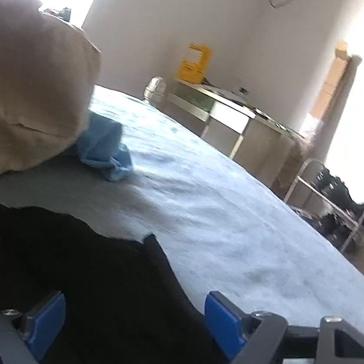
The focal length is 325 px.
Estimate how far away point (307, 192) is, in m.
1.600
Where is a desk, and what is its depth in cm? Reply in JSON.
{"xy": [232, 115], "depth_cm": 166.2}
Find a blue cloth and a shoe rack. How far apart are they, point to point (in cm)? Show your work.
Blue cloth: pixel (106, 150), depth ≈ 42.8 cm
Shoe rack: pixel (341, 202), depth ≈ 137.5 cm
Gap across the image ≈ 105.2 cm
Depth gap = 137.5 − 42.8 = 94.7 cm
Distance = √(gap across the image² + depth gap²) = √(105.2² + 94.7²) = 141.5 cm
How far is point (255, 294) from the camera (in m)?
0.328
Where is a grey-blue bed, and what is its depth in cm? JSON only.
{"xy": [241, 228], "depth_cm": 47.8}
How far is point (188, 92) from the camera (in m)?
1.980
